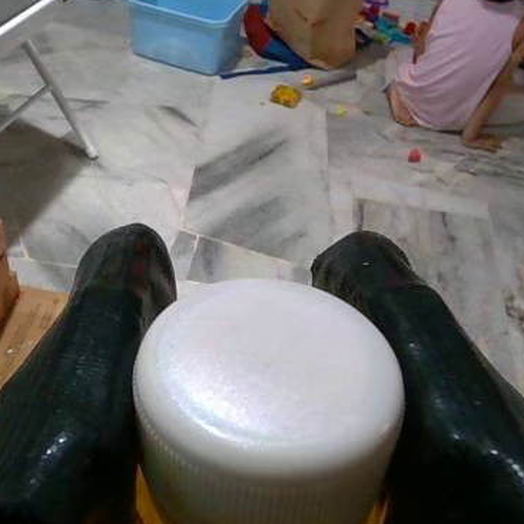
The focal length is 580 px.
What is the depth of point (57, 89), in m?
1.25
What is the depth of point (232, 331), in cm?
6.6
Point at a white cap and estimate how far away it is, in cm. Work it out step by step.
Position in the image: (269, 414)
Opposite edges: (138, 425), (401, 425)
Size in pixels = 401 - 138 = 263 px
True size ≈ 2.7 cm
Distance from the camera = focal length * true size / size in pixels = 580 * 2.7 / 263 = 6.0 cm
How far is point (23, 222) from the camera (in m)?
1.18
